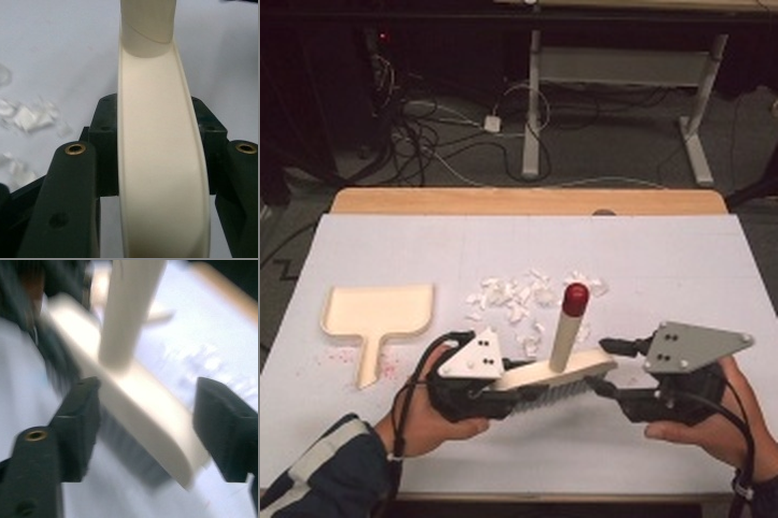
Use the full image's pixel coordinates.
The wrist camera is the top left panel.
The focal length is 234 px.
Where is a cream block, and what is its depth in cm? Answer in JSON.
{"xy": [161, 178], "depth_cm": 7.1}
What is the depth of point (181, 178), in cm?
7.1
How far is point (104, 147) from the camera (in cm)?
8.4
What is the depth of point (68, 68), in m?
0.308
